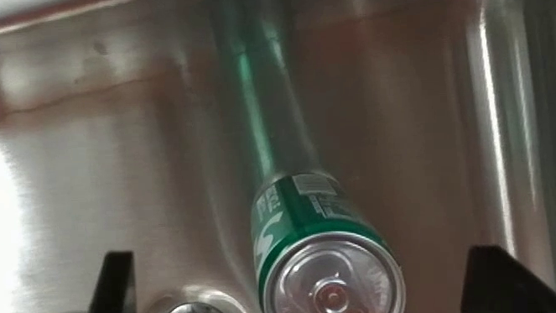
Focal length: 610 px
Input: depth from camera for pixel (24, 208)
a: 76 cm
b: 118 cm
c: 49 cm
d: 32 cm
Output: d
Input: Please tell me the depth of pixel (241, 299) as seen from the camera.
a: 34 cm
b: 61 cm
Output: a
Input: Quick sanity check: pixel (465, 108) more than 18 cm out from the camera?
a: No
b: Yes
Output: b
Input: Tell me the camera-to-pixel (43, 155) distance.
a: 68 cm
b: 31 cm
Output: b
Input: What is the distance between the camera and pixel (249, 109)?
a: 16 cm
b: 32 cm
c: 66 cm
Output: b
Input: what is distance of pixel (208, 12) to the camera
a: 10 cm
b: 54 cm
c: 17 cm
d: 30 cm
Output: d
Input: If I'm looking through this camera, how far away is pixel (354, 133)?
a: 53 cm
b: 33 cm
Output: b
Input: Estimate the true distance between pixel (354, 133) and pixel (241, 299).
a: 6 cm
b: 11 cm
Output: b
